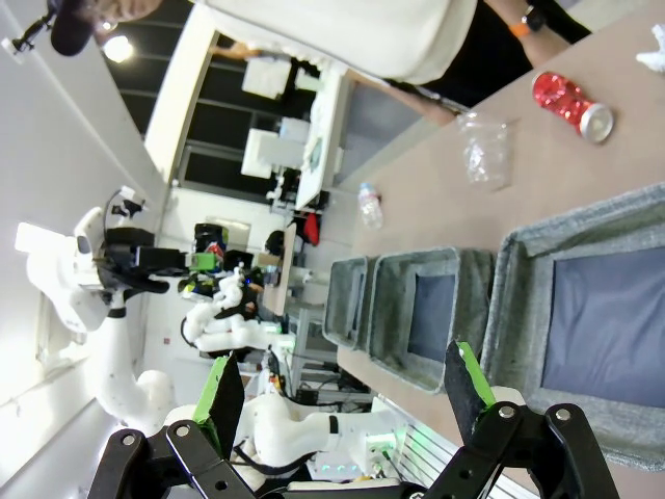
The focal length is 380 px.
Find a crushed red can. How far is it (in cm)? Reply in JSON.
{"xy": [557, 94], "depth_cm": 38.6}
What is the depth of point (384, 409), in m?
1.084
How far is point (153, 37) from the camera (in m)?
5.533
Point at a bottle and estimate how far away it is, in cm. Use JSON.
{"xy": [368, 198], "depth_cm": 103.6}
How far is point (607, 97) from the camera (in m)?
0.346
